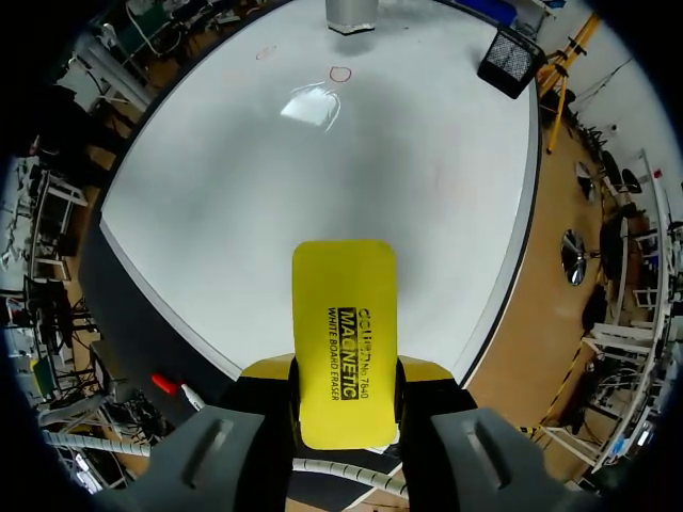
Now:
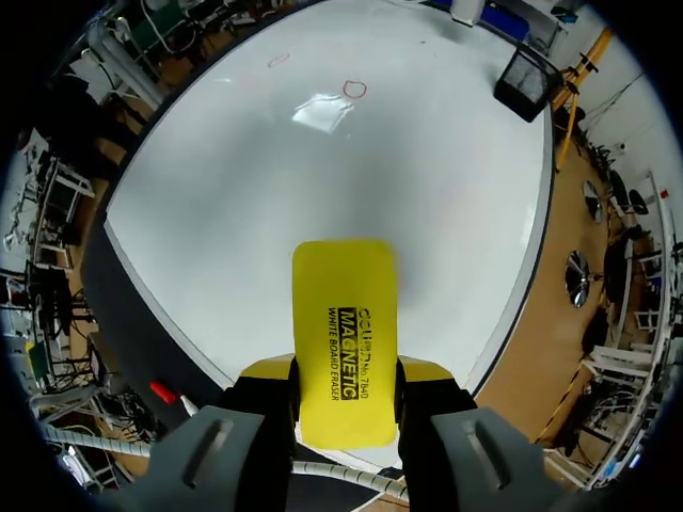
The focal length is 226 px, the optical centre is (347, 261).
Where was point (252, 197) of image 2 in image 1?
[246, 189]
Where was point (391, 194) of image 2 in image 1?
[381, 178]
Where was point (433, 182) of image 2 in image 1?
[422, 165]
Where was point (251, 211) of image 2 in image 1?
[245, 202]
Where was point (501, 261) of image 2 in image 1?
[492, 238]
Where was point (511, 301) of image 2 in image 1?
[505, 277]
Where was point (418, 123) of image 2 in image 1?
[405, 108]
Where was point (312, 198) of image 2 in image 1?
[304, 186]
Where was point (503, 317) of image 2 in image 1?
[498, 293]
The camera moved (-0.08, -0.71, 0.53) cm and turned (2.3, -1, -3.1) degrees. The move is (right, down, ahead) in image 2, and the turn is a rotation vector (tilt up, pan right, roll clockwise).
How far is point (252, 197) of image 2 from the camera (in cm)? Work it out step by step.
Same point in image 1: (246, 189)
Lens distortion: too large to triangulate
Depth ≈ 20.1 cm
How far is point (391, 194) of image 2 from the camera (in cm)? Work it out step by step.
Same point in image 1: (381, 178)
Lens distortion: small
Without the rotation = (381, 178) rotated by (-2.3, 1, 3.1) degrees = (389, 190)
Parallax in y = 190 - 194 = -4 px, too small to triangulate
Depth ≈ 19.4 cm
